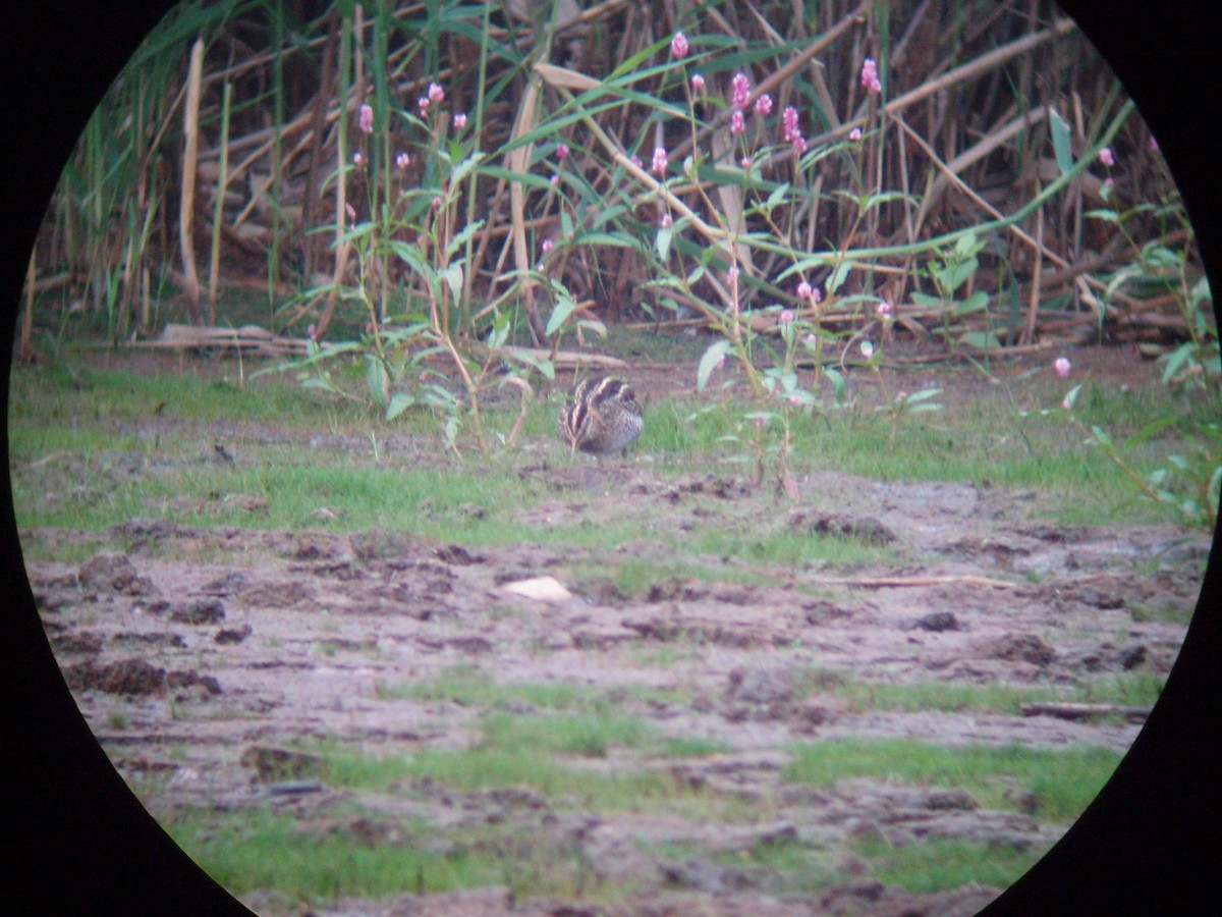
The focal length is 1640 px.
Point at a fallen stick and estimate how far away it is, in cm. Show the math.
Position in the image: (911, 582)
Edge pixels: (807, 580), (1016, 585)
Apparent size = sqrt((1016 - 807)^2 + (585 - 580)^2) = 209 px
Actual size: about 26.0 cm
Depth = focal length * actual size / apparent size = 1640 * 26.0 / 209 = 204.0 cm
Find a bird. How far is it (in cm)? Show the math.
Position in the image: (600, 416)
Edge pixels: (556, 423), (642, 411)
Apparent size = sqrt((642 - 556)^2 + (423 - 411)^2) = 87 px
Actual size: about 12.2 cm
Depth = focal length * actual size / apparent size = 1640 * 12.2 / 87 = 230.0 cm
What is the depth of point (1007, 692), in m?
1.92
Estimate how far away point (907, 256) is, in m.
2.33
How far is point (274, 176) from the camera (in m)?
2.46
